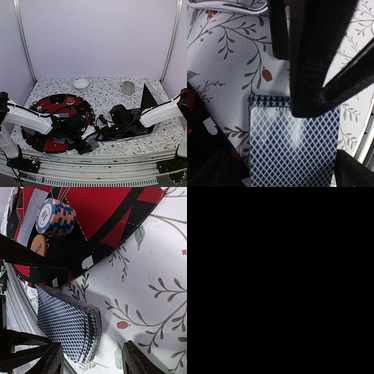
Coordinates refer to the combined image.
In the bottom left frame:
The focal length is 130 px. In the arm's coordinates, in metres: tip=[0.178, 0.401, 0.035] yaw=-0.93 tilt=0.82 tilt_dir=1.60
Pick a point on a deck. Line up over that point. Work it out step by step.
Deck: pixel (69, 331)
Going straight down, the gripper lands at: (109, 337)
Error right in the picture ≈ -0.031 m
Error up in the picture ≈ 0.006 m
Picture right, in the arm's axes = (cos(yaw), sin(yaw)) = (cos(-0.93), sin(-0.93)) = (0.598, -0.802)
Picture up, in the arm's axes = (-sin(yaw), cos(yaw)) = (0.802, 0.598)
Move = error right * picture right + error up * picture up = -0.031 * (0.598, -0.802) + 0.006 * (0.802, 0.598) = (-0.014, 0.028) m
Goal = tip + move = (0.178, 0.401) + (-0.014, 0.028) = (0.164, 0.429) m
Distance to move = sqrt((-0.014)^2 + 0.028^2) = 0.031 m
Lined up before the move (within 0.02 m)? 0.031 >= 0.02, so no
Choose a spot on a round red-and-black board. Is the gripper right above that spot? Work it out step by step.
Round red-and-black board: pixel (94, 218)
Going straight down, the gripper lands at: (109, 337)
Error right in the picture ≈ -0.010 m
Error up in the picture ≈ 0.109 m
Picture right, in the arm's axes = (cos(yaw), sin(yaw)) = (cos(-0.93), sin(-0.93)) = (0.598, -0.802)
Picture up, in the arm's axes = (-sin(yaw), cos(yaw)) = (0.802, 0.598)
Move = error right * picture right + error up * picture up = -0.010 * (0.598, -0.802) + 0.109 * (0.802, 0.598) = (0.081, 0.073) m
Goal = tip + move = (0.178, 0.401) + (0.081, 0.073) = (0.259, 0.474) m
Distance to move = sqrt(0.081^2 + 0.073^2) = 0.109 m
Lined up (within 0.02 m)? 0.109 >= 0.02, so no
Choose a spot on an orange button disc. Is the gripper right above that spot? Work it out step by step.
Orange button disc: pixel (38, 245)
Going straight down, the gripper lands at: (109, 337)
Error right in the picture ≈ -0.108 m
Error up in the picture ≈ 0.102 m
Picture right, in the arm's axes = (cos(yaw), sin(yaw)) = (cos(-0.93), sin(-0.93)) = (0.598, -0.802)
Picture up, in the arm's axes = (-sin(yaw), cos(yaw)) = (0.802, 0.598)
Move = error right * picture right + error up * picture up = -0.108 * (0.598, -0.802) + 0.102 * (0.802, 0.598) = (0.017, 0.148) m
Goal = tip + move = (0.178, 0.401) + (0.017, 0.148) = (0.195, 0.549) m
Distance to move = sqrt(0.017^2 + 0.148^2) = 0.149 m
Lined up (within 0.02 m)? 0.149 >= 0.02, so no
